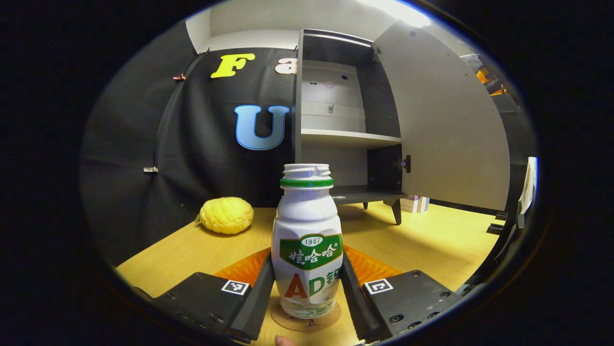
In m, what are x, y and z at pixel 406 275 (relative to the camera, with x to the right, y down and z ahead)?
(0.063, 0.071, 0.060)

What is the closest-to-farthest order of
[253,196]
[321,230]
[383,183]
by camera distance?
[321,230], [383,183], [253,196]

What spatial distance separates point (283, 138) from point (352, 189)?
1.583ft

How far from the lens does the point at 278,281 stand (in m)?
0.097

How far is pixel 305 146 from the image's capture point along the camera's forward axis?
62.6 centimetres

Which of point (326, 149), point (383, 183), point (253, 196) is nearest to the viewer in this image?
point (383, 183)

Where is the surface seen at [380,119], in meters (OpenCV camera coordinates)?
(0.318, -0.268, 0.565)

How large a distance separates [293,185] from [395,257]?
1.160 feet

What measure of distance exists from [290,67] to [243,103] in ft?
1.535

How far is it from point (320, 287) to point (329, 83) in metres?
0.887

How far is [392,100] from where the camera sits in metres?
0.453

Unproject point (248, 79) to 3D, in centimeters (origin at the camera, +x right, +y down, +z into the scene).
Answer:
(-36.4, -68.9, 75.0)

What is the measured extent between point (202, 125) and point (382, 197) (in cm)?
95.3

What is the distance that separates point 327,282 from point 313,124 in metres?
0.677

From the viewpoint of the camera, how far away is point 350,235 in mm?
425

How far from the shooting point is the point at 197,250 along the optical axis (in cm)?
28.0

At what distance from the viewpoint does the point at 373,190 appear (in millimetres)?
523

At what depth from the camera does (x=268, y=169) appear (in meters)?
0.795

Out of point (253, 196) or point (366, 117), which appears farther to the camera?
point (253, 196)

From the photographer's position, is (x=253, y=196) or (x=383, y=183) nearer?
(x=383, y=183)

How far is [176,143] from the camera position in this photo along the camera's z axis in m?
0.642

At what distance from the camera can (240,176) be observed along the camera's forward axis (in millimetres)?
761
